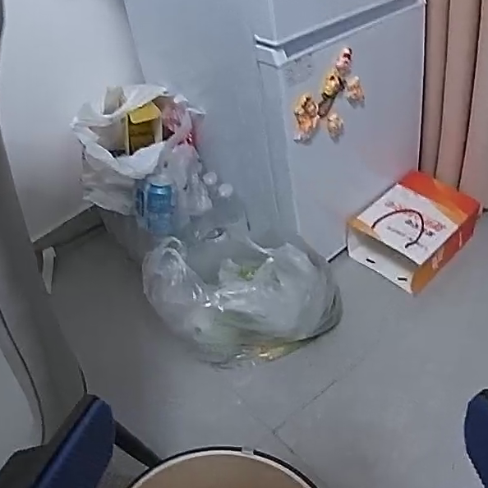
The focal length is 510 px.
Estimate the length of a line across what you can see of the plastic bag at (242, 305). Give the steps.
Real span ≈ 25.9 cm
Edges: (236, 232), (247, 358)
Apparent span = √((247 - 236)² + (358 - 232)²) = 126 px
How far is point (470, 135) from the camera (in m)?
1.108
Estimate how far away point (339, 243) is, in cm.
119.7
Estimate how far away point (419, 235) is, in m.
1.109
